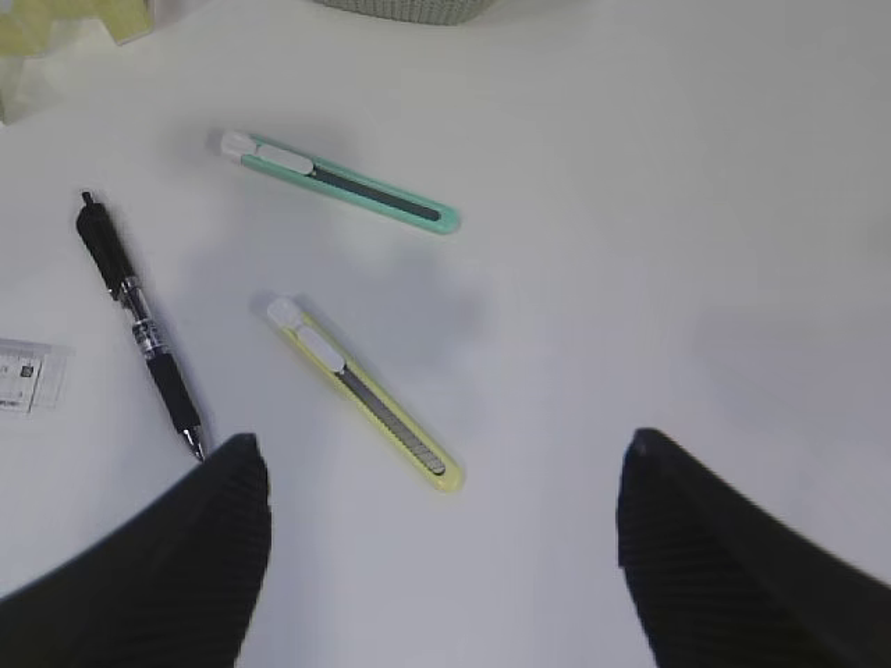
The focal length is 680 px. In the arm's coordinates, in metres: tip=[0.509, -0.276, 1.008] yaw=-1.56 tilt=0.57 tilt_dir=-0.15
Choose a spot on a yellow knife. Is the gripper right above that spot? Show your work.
Yellow knife: at (361, 393)
Spot straight below the gripper: (389, 420)
Gap right in the image ≈ -0.014 m
Gap up in the image ≈ 0.013 m
Image right, in the arm's axes = (cos(yaw), sin(yaw)) = (cos(-1.56), sin(-1.56)) = (0.011, -1.000)
Image up, in the arm's axes = (-sin(yaw), cos(yaw)) = (1.000, 0.011)
Move = gap right · image right + gap up · image up = -0.014 · (0.011, -1.000) + 0.013 · (1.000, 0.011) = (0.013, 0.014) m
Goal = tip + move = (0.509, -0.276) + (0.013, 0.014) = (0.522, -0.262) m
Length of the move = √(0.013² + 0.014²) = 0.019 m
Lined up (within 0.02 m)? 0.019 < 0.02, so yes
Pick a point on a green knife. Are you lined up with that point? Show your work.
Green knife: at (341, 185)
Spot straight below the gripper: (389, 420)
Gap right in the image ≈ -0.024 m
Gap up in the image ≈ 0.121 m
Image right, in the arm's axes = (cos(yaw), sin(yaw)) = (cos(-1.56), sin(-1.56)) = (0.011, -1.000)
Image up, in the arm's axes = (-sin(yaw), cos(yaw)) = (1.000, 0.011)
Move = gap right · image right + gap up · image up = -0.024 · (0.011, -1.000) + 0.121 · (1.000, 0.011) = (0.121, 0.025) m
Goal = tip + move = (0.509, -0.276) + (0.121, 0.025) = (0.630, -0.251) m
Length of the move = √(0.121² + 0.025²) = 0.124 m
Lined up (within 0.02 m)? 0.124 ≥ 0.02, so no
